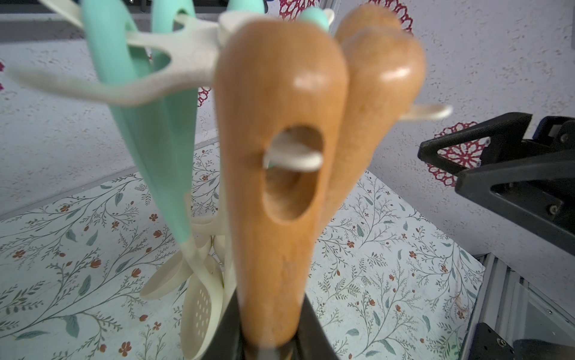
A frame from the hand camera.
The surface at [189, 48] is 0.398 m above the table.
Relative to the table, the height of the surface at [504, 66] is 0.332 m.
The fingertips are 0.319 m off the table.
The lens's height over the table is 0.422 m.
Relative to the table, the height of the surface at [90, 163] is 0.026 m.
